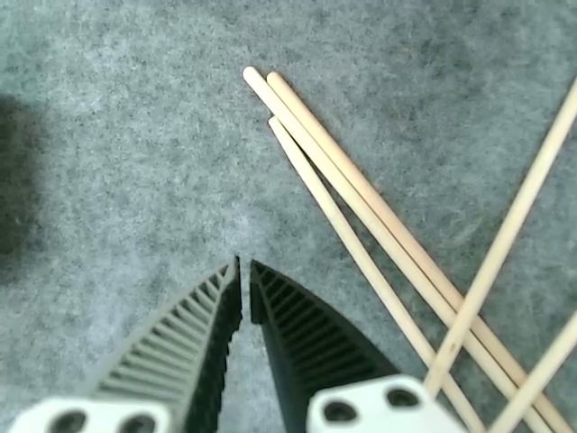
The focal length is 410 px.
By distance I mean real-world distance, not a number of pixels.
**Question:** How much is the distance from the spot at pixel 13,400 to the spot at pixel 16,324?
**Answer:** About 3.1 cm

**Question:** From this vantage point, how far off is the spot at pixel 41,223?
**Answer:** About 16.3 cm

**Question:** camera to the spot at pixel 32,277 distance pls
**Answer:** About 16.3 cm

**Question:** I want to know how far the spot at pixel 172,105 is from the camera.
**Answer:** About 16.0 cm

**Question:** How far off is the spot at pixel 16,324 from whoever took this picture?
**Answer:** About 16.3 cm

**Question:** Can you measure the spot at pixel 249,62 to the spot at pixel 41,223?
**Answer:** About 10.4 cm

